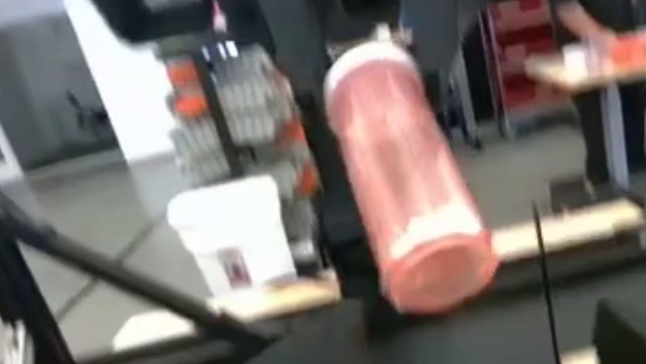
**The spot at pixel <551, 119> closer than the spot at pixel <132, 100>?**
yes

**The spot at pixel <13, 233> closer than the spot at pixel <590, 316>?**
no

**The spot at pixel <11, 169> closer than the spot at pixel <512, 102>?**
no

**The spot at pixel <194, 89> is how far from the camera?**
2.61 meters

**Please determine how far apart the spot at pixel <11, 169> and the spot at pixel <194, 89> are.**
3.35 meters

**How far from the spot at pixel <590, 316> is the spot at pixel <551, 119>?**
3.77 meters

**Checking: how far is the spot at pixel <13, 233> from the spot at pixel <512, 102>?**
3.78 meters

